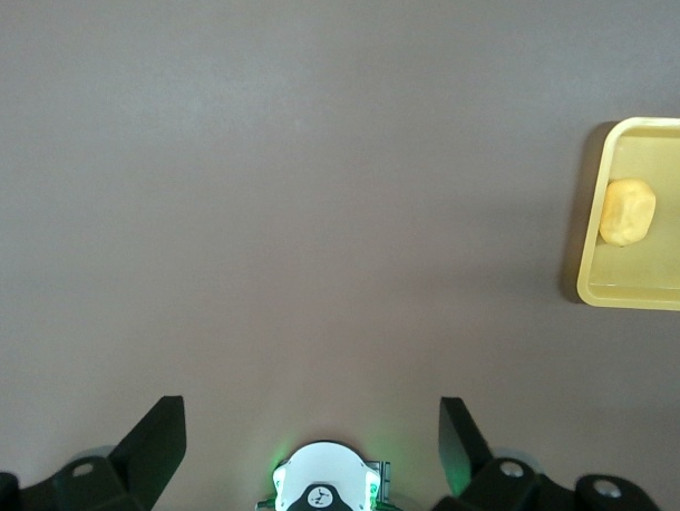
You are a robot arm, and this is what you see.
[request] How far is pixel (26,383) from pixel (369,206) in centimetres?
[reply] Around 67.0 cm
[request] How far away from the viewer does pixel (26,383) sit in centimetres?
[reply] Around 74.5 cm
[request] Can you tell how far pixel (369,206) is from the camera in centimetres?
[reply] Around 63.0 cm
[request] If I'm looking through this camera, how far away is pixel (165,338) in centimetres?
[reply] Around 70.4 cm
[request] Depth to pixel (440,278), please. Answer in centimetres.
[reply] Around 64.7 cm
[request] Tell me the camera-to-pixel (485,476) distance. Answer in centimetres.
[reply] Around 10.3 cm
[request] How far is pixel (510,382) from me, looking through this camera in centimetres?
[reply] Around 67.8 cm
